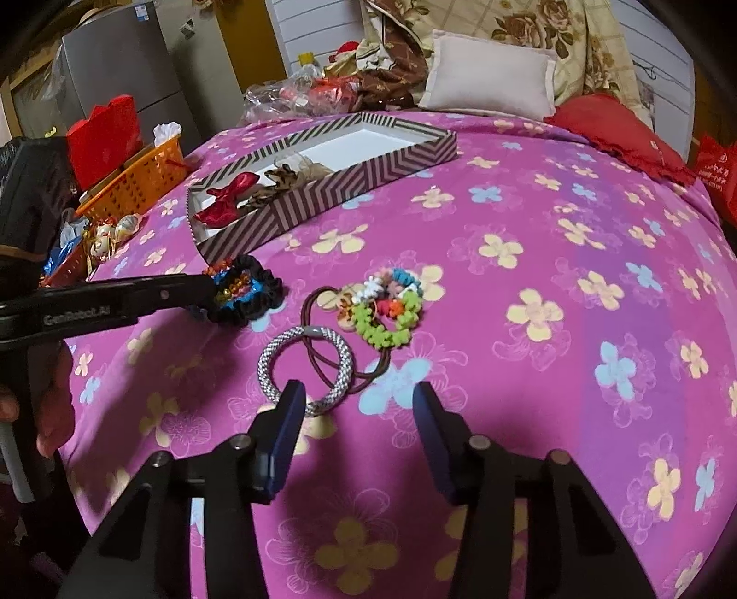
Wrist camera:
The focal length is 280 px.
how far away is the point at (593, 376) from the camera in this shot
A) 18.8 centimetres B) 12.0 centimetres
B
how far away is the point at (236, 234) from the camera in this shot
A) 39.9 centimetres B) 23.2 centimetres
B
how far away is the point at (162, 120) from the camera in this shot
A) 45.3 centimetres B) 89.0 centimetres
B
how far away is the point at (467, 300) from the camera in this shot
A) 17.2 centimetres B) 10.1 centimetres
A
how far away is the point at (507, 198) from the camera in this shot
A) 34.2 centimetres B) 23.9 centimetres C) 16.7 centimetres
B
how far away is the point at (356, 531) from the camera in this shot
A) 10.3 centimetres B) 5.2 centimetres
A
